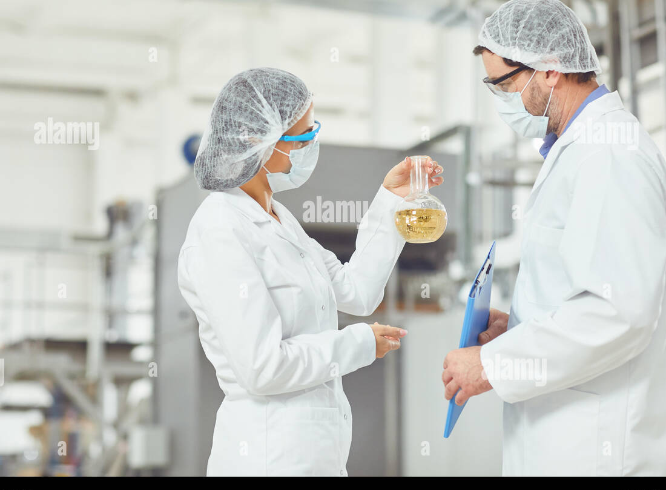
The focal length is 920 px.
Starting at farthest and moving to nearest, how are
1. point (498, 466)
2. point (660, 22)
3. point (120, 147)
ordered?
point (120, 147) → point (660, 22) → point (498, 466)

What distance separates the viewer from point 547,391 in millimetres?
1675

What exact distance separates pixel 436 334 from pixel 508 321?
355cm

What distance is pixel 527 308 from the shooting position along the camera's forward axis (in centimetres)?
181

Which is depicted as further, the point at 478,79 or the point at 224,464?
the point at 478,79

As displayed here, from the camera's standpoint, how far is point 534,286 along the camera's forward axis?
1.81 m

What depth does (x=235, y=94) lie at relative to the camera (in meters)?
1.79

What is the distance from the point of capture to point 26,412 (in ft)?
47.2

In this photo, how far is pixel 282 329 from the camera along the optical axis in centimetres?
172

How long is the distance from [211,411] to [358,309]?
3431mm

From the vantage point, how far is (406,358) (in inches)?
215

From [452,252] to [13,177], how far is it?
1072 cm

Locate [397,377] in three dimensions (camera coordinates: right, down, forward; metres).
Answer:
(0.38, 0.77, 5.39)

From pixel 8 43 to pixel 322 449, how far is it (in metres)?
11.2

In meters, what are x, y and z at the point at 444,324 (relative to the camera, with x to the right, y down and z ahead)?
(0.65, 0.47, 5.41)

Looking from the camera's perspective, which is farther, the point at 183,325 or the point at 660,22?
the point at 183,325

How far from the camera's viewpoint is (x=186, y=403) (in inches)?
212

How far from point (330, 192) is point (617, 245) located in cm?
128

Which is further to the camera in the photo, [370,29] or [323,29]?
[323,29]

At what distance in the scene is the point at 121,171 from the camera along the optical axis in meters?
14.2

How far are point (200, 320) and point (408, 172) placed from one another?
0.58 metres

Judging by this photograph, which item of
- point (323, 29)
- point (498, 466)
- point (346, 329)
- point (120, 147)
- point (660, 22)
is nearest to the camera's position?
point (346, 329)

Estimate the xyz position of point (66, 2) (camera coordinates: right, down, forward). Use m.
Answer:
(-3.09, -2.81, 10.74)
